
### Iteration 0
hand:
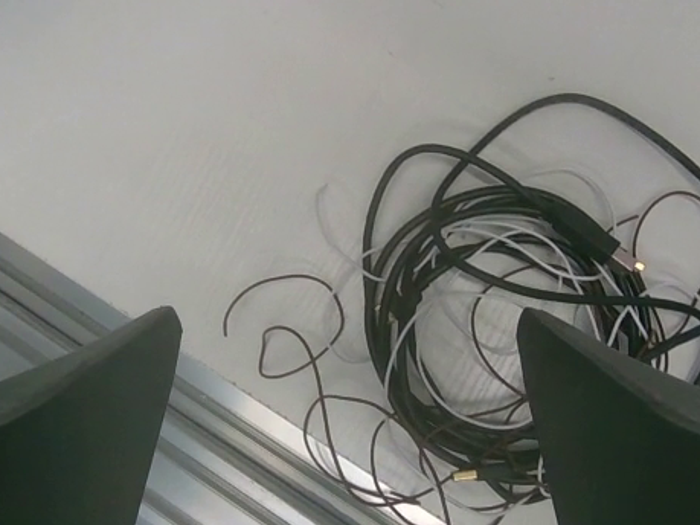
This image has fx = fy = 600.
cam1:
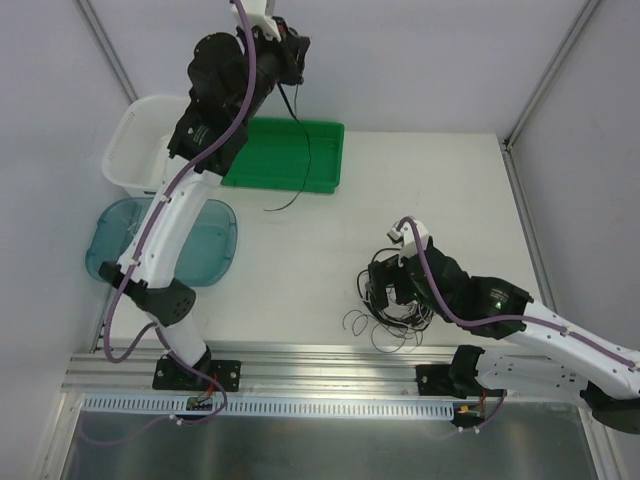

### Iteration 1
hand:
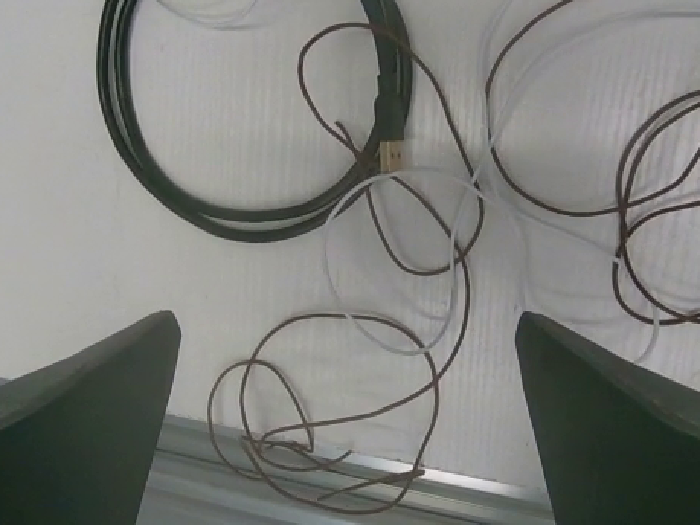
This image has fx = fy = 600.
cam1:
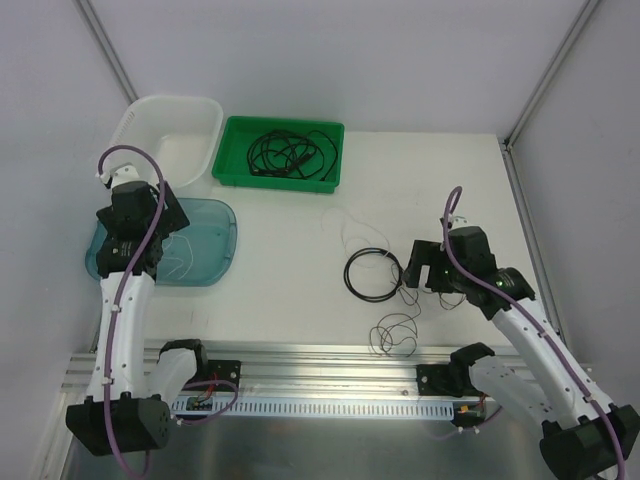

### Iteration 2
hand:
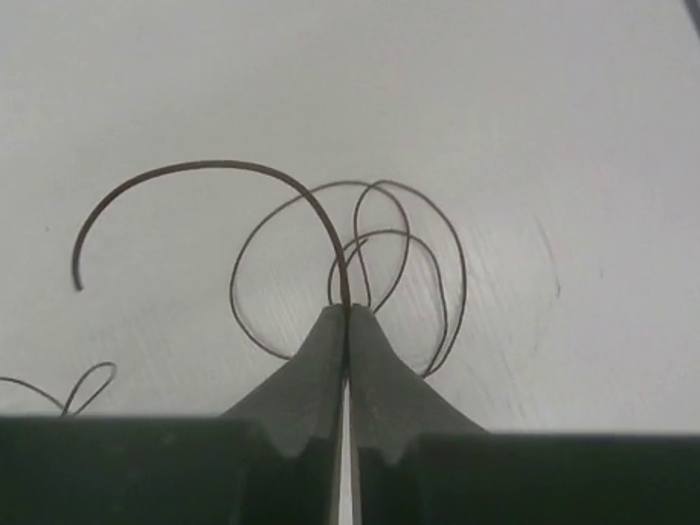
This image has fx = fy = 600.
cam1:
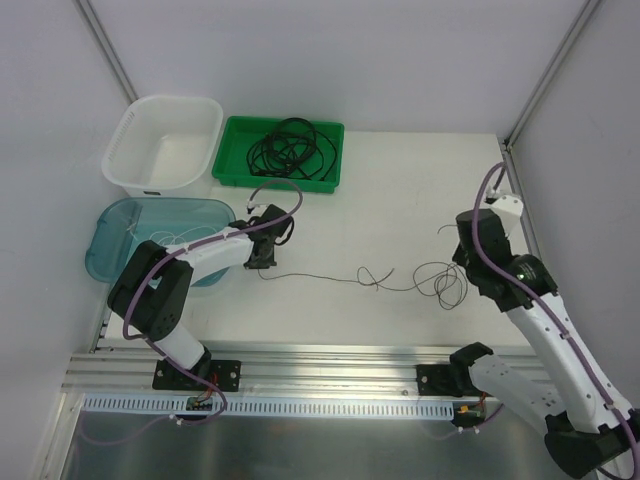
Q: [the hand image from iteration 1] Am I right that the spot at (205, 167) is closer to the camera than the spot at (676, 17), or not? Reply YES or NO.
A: NO
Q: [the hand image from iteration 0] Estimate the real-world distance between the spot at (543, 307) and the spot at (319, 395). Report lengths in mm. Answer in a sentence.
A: The spot at (319, 395) lies at a distance from the spot at (543, 307) of about 142 mm.
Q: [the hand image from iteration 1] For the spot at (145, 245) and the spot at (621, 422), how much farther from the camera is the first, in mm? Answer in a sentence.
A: The front-to-back separation from the spot at (621, 422) back to the spot at (145, 245) is 218 mm.
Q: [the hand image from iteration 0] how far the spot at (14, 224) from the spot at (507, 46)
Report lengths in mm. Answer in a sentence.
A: The distance from the spot at (14, 224) to the spot at (507, 46) is 335 mm.
